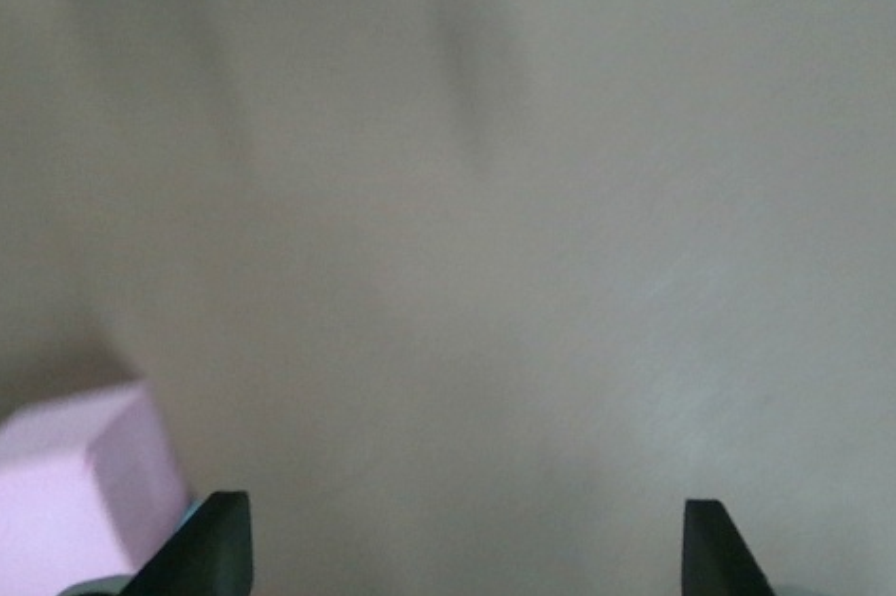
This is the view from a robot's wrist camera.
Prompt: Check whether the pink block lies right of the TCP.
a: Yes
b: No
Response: b

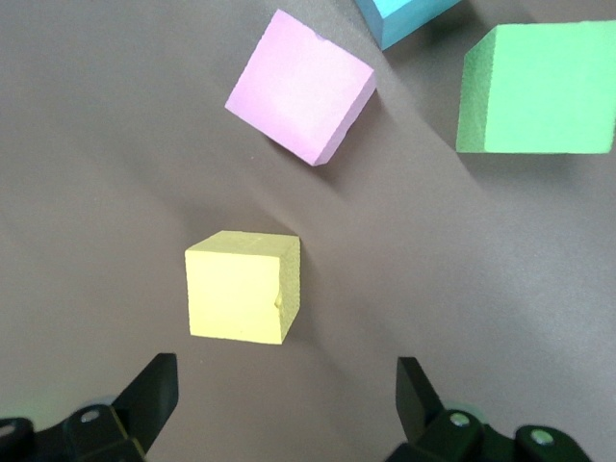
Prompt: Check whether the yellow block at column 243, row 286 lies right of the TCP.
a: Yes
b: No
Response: b

